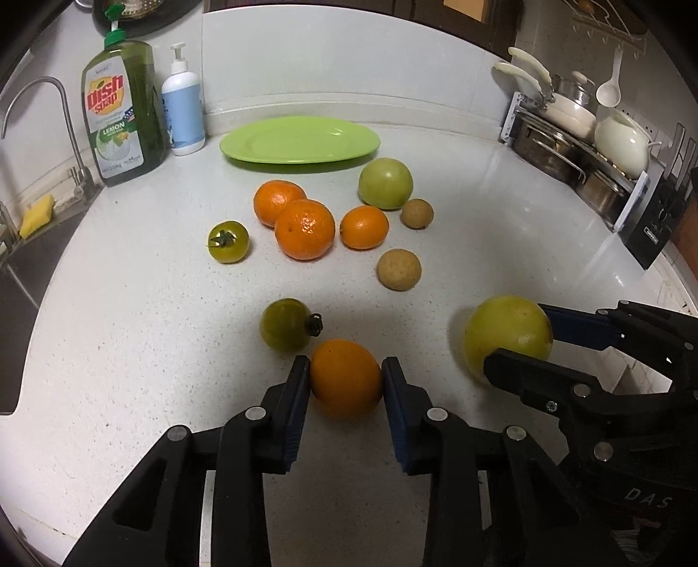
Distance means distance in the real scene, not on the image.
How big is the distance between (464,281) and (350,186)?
0.506 feet

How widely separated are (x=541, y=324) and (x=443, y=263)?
110mm

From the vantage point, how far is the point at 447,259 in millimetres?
205

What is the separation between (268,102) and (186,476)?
51.9 centimetres

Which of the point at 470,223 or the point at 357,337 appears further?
the point at 470,223

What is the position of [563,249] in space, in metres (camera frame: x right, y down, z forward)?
(0.273, -0.058, 0.251)

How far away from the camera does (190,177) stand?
26.6cm

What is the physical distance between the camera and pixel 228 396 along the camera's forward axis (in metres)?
0.121

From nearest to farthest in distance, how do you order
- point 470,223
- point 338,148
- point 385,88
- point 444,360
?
point 444,360, point 470,223, point 338,148, point 385,88

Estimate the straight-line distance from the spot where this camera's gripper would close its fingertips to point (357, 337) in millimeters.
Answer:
25

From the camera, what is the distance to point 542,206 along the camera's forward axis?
0.326m

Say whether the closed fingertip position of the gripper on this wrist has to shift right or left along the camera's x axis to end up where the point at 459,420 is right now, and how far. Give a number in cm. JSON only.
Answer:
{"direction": "right", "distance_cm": 3.6}

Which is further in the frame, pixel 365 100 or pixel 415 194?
pixel 365 100

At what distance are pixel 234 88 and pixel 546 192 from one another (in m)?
0.599

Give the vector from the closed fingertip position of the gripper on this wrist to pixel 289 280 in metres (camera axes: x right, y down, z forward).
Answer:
(-0.037, -0.045, 0.044)

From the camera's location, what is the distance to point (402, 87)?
1.390 feet

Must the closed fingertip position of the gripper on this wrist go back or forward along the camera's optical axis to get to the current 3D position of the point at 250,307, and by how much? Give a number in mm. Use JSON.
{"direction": "forward", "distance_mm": 27}

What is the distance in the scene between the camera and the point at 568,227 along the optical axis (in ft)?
0.983

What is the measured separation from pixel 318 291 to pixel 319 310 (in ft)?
0.051

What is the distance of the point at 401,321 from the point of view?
6.36 inches

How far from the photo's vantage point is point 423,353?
14.8cm

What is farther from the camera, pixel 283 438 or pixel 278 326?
pixel 278 326

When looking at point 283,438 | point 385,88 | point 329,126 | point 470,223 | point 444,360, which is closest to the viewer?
point 283,438

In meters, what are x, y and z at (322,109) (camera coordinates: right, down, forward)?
(-0.044, -0.346, 0.410)

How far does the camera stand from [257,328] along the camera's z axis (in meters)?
0.149

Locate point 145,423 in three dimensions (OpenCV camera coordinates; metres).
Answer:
(-0.107, 0.068, 0.102)

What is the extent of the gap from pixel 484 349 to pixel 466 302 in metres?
0.072
